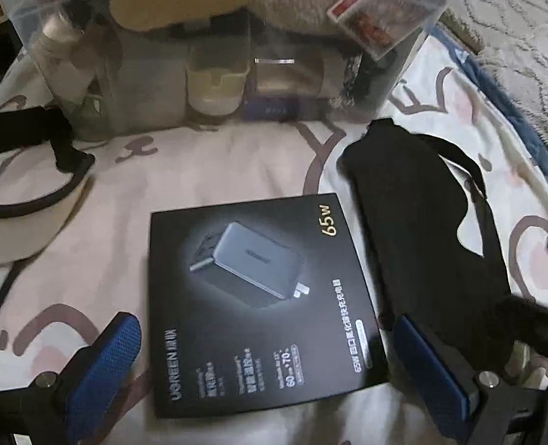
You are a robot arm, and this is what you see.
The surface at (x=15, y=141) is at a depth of 20.6 cm.
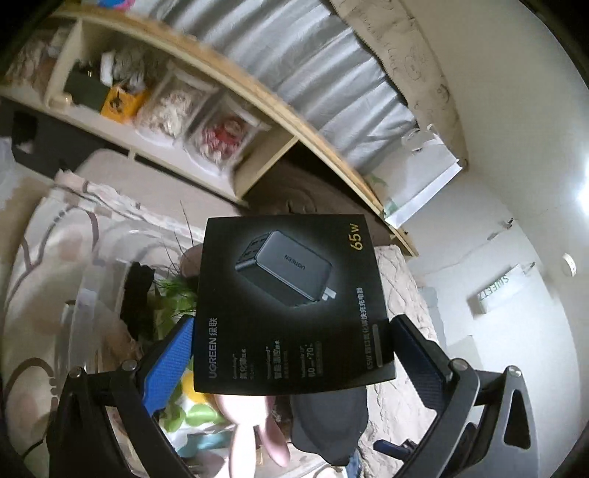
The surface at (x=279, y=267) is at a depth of 10.2 cm.
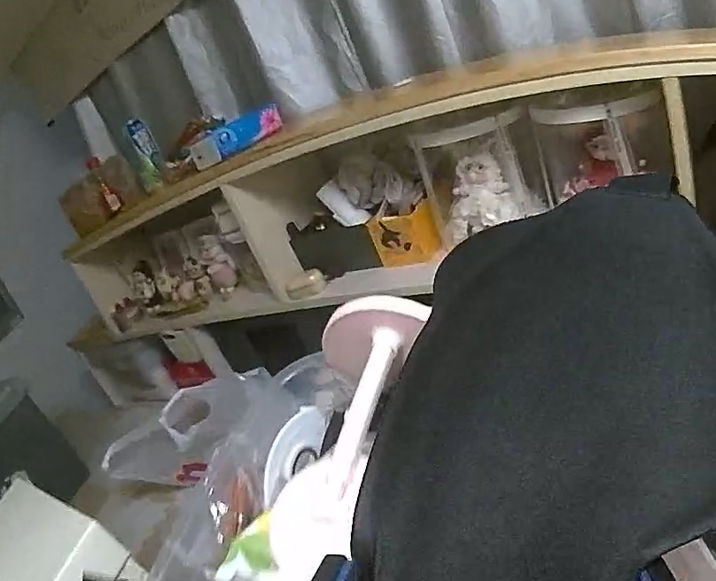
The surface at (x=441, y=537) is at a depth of 9.9 cm.
